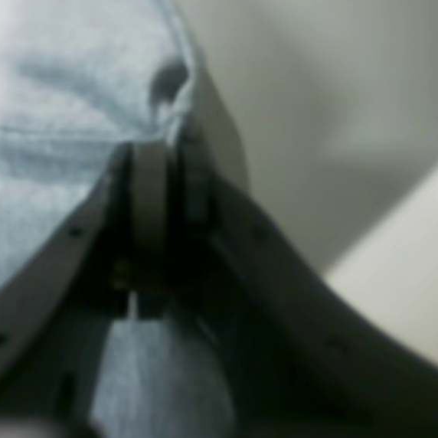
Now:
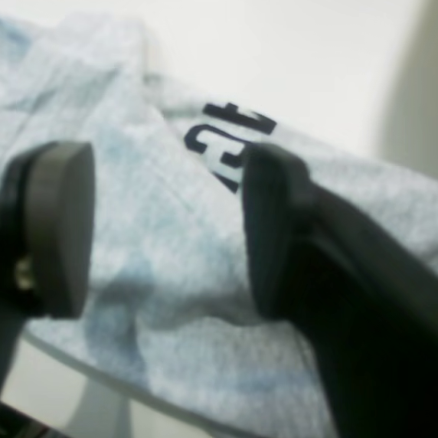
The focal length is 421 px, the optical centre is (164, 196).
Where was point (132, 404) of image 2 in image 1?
out of view
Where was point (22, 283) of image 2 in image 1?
on the gripper
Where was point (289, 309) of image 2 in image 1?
on the gripper
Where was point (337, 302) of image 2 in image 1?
on the gripper
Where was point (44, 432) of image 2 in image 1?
out of view
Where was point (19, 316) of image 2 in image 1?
on the gripper
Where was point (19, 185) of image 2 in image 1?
on the gripper
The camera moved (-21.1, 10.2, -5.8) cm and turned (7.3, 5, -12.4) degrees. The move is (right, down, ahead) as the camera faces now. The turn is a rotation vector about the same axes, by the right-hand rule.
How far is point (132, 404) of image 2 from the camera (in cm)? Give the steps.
Match in image 1: out of view, so can't triangulate
Depth ≈ 20.9 cm
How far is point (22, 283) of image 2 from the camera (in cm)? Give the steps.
Match in image 1: it moves with the camera, so can't triangulate
Depth ≈ 8.9 cm
